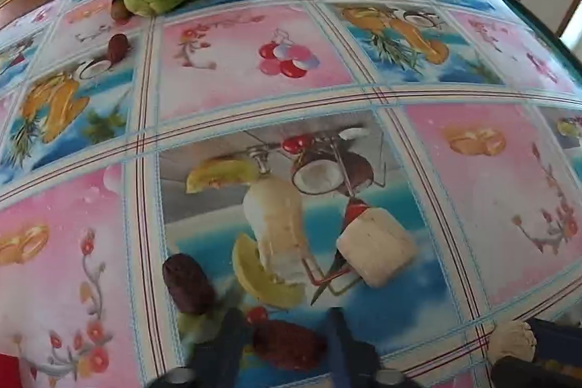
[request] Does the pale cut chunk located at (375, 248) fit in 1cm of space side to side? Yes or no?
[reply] no
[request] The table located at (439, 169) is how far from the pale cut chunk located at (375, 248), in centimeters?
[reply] About 7.7cm apart.
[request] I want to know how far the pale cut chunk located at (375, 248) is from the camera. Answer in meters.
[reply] Roughly 0.115m.
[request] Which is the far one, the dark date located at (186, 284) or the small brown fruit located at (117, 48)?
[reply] Farther: the small brown fruit
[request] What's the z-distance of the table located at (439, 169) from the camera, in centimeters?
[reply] The depth is 15.4cm.
